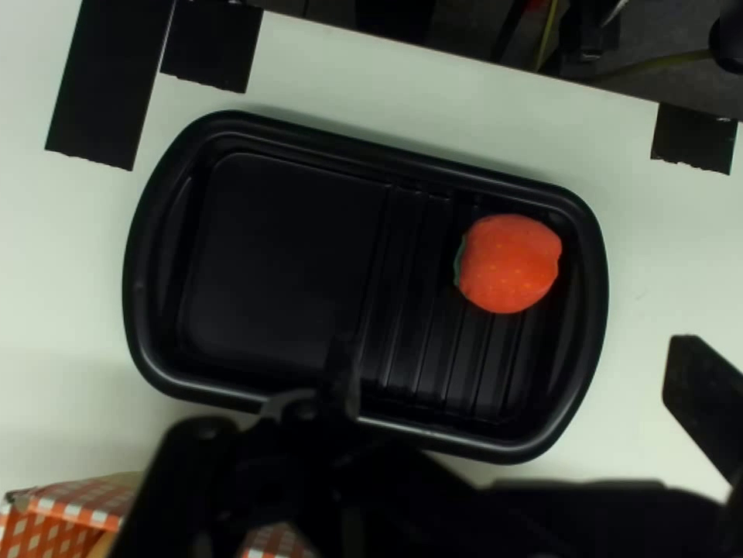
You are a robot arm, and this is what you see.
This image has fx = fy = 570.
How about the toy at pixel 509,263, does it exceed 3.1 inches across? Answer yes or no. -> No
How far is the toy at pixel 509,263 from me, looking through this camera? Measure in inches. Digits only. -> 10.9
